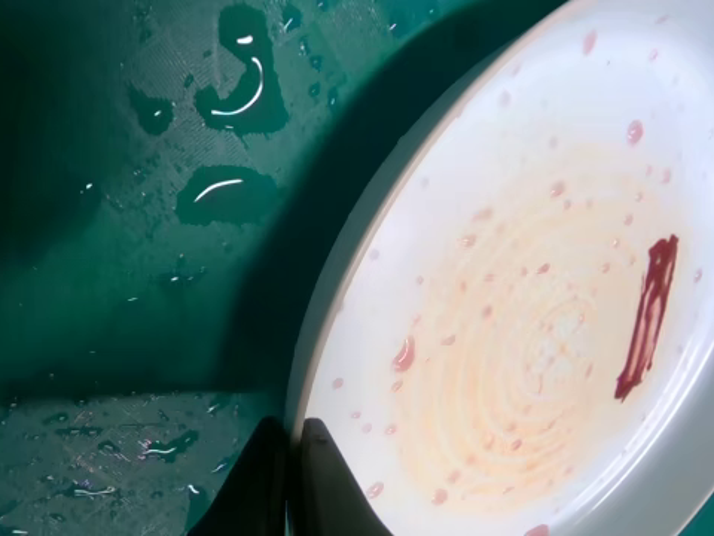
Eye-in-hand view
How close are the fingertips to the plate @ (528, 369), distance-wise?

3.1 inches from the fingertips.

